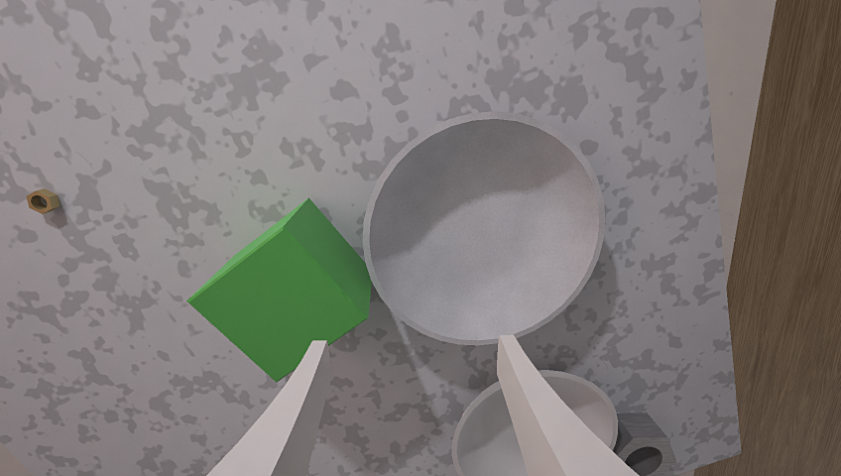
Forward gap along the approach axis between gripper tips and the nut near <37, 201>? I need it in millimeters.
Roughly 73 millimeters.
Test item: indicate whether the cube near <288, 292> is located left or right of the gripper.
My answer: left.
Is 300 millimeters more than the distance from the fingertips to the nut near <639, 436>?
yes
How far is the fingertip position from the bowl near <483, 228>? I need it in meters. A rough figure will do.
0.09 meters.
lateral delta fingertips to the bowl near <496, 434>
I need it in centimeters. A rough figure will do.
Looks like 5 centimeters to the right.
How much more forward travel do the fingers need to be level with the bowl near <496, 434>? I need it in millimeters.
Looks like 81 millimeters.
